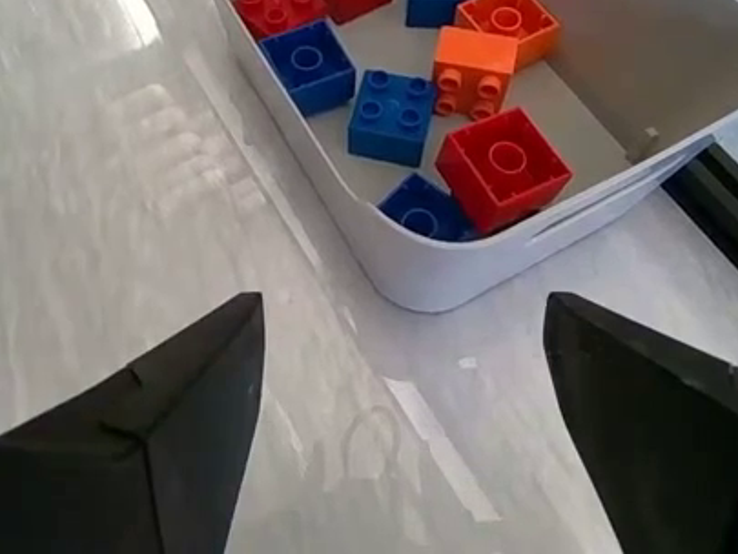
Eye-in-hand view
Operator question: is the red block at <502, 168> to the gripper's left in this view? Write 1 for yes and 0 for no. 0
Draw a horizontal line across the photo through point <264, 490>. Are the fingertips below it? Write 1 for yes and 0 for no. 0.
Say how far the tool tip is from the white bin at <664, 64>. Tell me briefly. About 17.1 centimeters from the white bin at <664, 64>.
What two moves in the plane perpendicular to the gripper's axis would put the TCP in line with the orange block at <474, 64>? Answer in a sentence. Go 4.2 centimeters right and 3.3 centimeters up.
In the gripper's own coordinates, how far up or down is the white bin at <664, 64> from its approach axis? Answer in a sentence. Shift 3.5 centimeters up.
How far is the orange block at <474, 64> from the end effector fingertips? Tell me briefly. About 15.7 centimeters.
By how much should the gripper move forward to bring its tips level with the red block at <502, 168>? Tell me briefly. Looks like 10.5 centimeters.
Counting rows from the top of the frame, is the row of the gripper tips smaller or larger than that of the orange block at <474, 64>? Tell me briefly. The row number is larger for the gripper tips.
